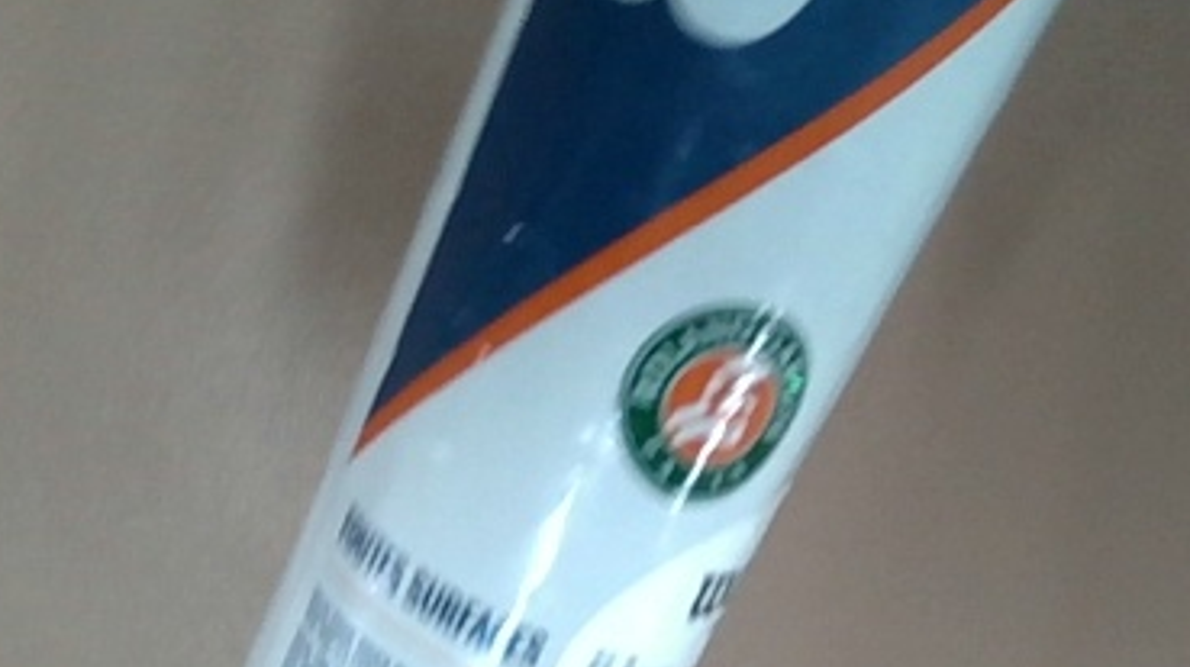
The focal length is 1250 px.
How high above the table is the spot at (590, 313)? 7.2 cm
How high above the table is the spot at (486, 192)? 6.1 cm
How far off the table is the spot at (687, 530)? 7.1 cm
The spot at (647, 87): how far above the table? 7.1 cm
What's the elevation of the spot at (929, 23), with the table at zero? 7.3 cm
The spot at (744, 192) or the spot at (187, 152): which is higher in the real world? the spot at (744, 192)
